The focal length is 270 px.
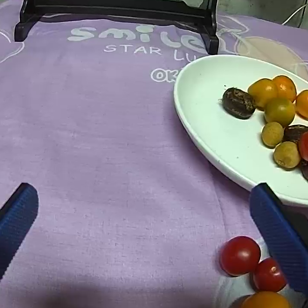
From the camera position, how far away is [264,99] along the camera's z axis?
0.988ft

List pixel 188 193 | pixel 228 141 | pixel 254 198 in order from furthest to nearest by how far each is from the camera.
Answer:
pixel 228 141 > pixel 188 193 > pixel 254 198

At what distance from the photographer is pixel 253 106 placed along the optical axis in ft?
0.962

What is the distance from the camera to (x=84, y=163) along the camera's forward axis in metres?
0.233

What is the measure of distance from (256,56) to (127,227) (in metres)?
0.382

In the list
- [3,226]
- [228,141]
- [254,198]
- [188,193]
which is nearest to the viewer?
[3,226]

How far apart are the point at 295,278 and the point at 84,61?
346 millimetres

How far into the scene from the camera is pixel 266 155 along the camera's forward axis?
26.6 cm

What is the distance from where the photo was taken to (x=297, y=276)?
0.071 meters

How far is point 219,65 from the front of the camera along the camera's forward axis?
0.346m

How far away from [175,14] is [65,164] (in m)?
0.360

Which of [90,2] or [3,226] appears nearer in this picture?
[3,226]

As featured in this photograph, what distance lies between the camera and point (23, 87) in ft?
0.937

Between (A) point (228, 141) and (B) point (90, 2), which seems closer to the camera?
(A) point (228, 141)

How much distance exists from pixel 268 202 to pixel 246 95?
0.741ft

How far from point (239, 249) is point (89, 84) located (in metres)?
0.250

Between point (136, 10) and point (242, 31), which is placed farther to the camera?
point (242, 31)

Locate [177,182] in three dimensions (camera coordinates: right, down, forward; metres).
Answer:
(0.021, 0.026, 0.236)

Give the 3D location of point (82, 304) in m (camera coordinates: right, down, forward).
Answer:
(-0.046, 0.104, 0.154)

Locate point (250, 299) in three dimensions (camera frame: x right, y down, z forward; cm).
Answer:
(6.3, 9.8, 14.7)

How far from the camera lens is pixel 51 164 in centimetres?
22.5

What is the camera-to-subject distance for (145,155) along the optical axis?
25.2 cm

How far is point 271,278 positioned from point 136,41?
0.374 meters
